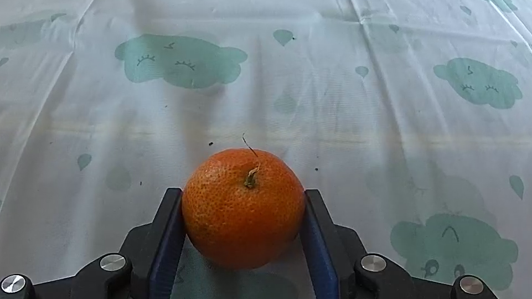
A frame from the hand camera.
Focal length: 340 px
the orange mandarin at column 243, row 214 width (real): 3.9 centimetres
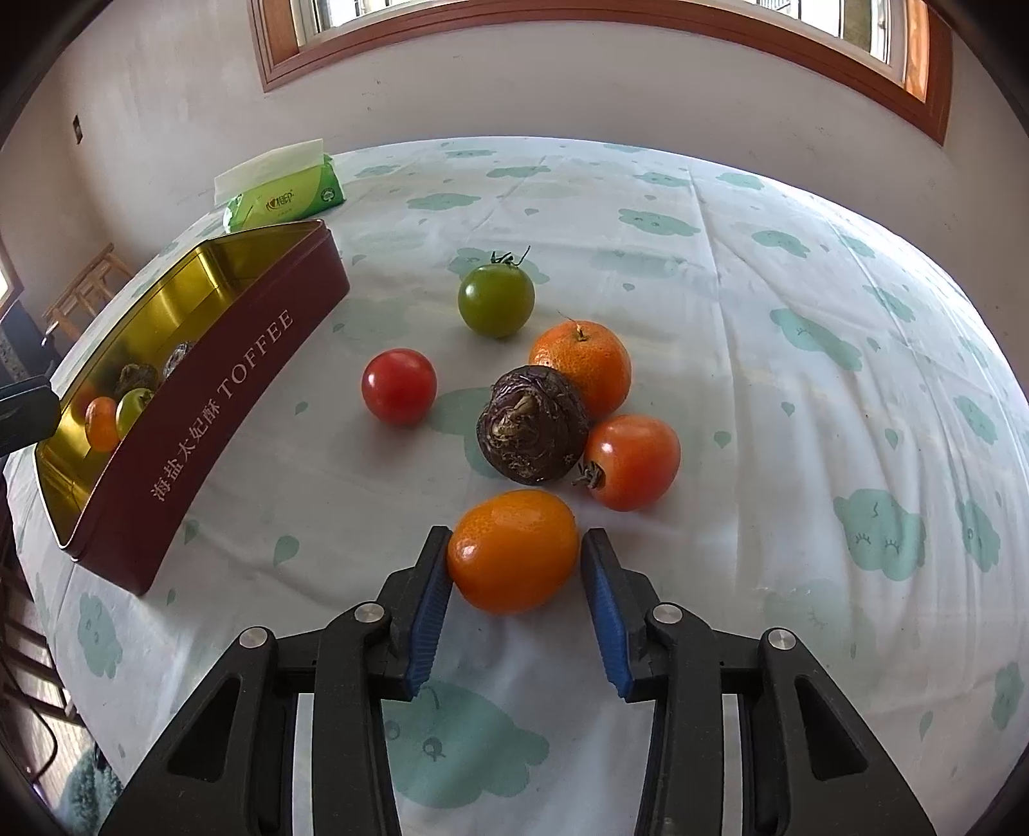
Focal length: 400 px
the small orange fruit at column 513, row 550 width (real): 3.7 centimetres
